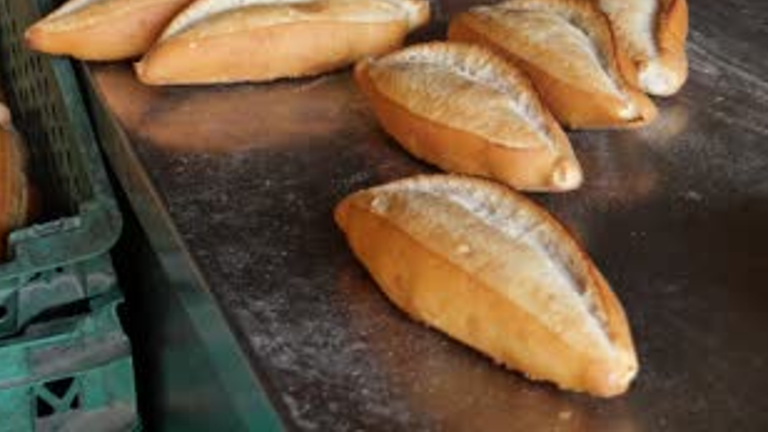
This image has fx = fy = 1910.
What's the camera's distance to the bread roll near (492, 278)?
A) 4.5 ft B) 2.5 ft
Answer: A)
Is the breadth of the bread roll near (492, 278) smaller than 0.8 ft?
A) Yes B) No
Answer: A)
